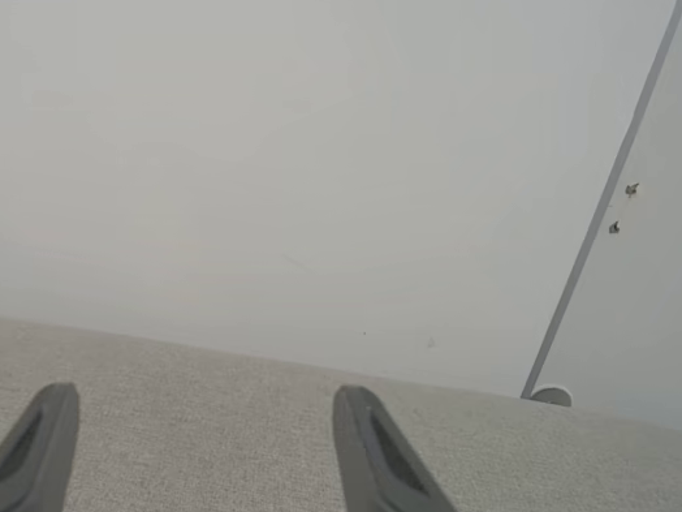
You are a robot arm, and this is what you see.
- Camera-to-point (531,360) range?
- approx. 65.4 centimetres
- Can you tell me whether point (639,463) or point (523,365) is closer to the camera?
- point (639,463)
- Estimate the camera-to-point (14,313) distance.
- approx. 60.7 centimetres
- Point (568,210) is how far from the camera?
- approx. 61.0 centimetres
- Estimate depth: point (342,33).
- approx. 54.7 centimetres
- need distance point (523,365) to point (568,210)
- approx. 15.2 centimetres
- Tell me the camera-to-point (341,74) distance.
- approx. 55.7 centimetres
